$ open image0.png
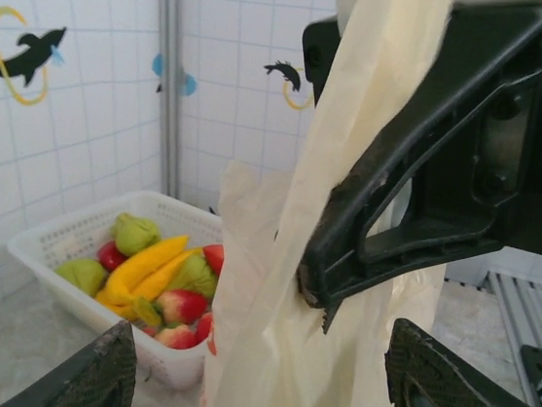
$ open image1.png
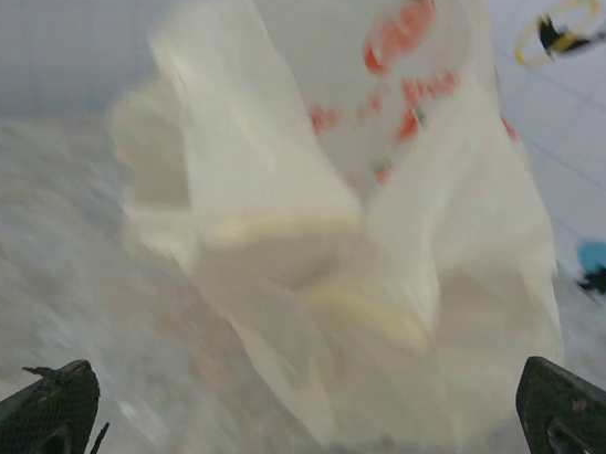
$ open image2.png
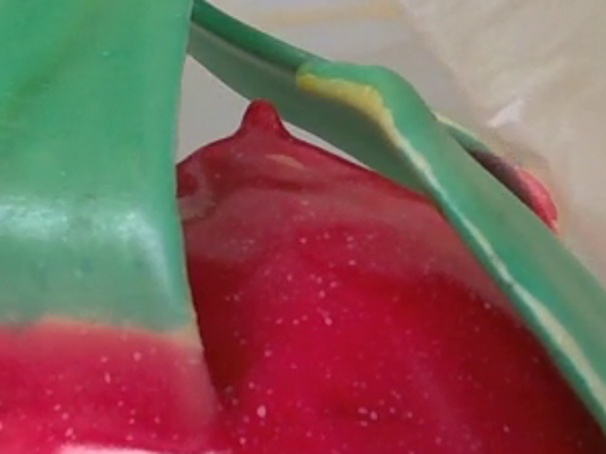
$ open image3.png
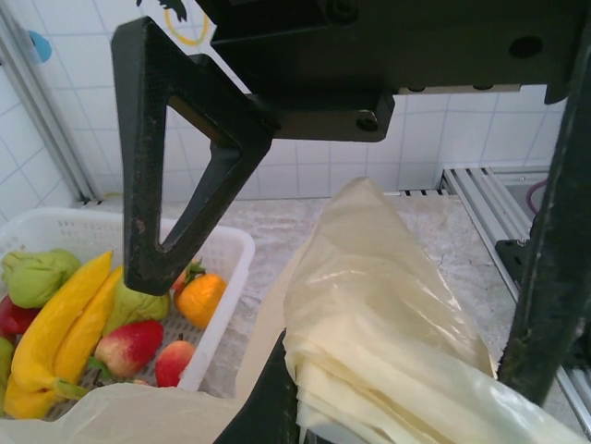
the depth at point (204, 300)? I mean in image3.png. Around 41.3 cm.
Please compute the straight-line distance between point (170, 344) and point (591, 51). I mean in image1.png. Around 58.7 cm.
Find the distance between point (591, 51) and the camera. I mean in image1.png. Around 53.0 cm.
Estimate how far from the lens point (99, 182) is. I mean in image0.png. Around 72.8 cm.
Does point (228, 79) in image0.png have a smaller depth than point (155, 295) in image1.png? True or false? False.
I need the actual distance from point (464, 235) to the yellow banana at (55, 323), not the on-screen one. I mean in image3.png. Around 56.0 cm.
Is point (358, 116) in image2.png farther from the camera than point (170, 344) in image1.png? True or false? False.
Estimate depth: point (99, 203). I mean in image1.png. Around 45.9 cm.
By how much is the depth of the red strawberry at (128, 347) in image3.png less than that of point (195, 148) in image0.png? 51.8 cm.
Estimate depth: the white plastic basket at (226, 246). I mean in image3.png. Around 44.0 cm.
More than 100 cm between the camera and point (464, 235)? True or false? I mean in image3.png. False.
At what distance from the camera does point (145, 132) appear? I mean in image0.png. Around 82.9 cm.
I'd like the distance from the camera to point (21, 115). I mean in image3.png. Around 61.2 cm.
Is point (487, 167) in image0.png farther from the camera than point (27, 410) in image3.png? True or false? False.
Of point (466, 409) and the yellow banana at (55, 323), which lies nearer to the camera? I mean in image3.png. Point (466, 409).
